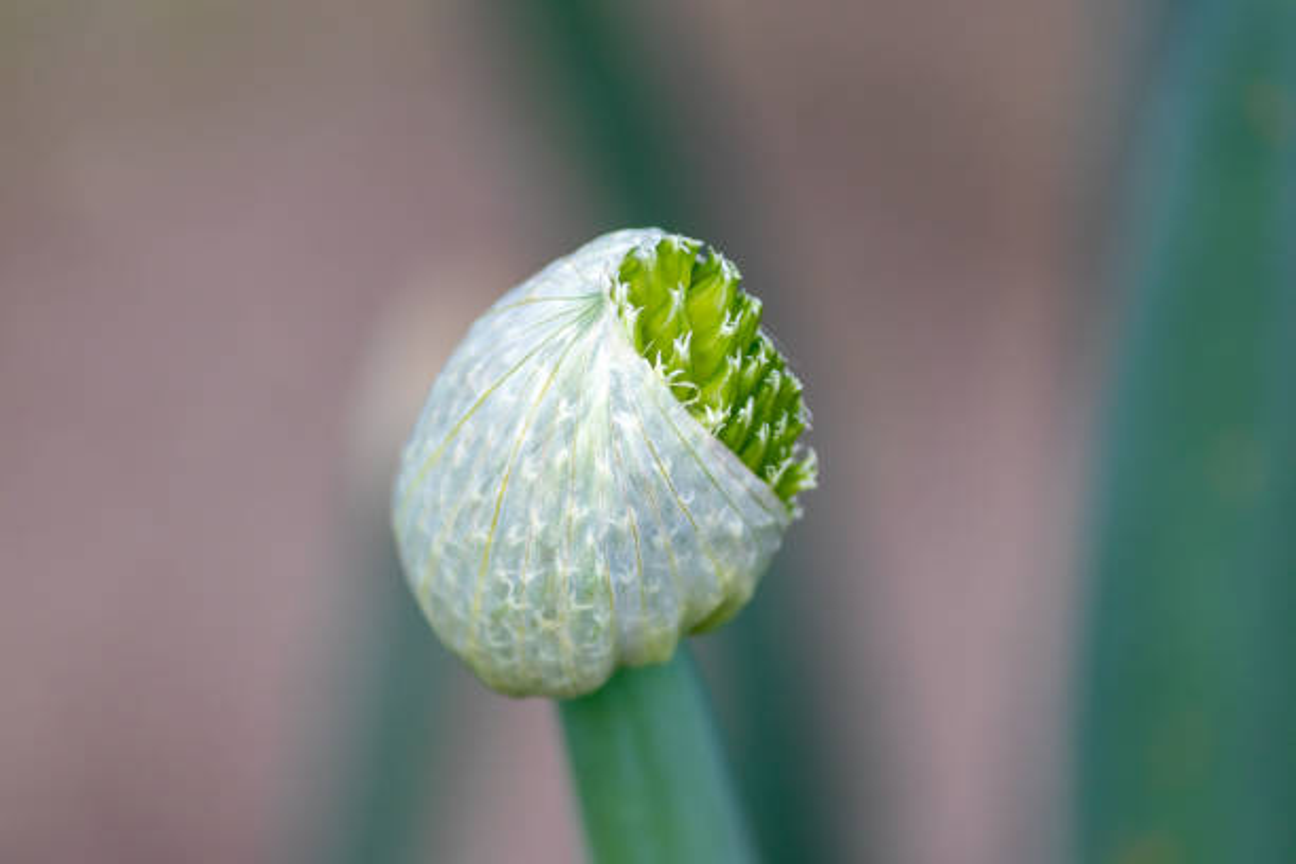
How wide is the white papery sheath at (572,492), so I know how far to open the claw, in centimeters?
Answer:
2.9cm.
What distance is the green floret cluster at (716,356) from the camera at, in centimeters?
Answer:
14.0cm.
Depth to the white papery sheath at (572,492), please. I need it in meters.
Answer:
0.137m.
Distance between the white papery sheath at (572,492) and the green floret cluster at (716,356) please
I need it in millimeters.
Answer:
14mm.
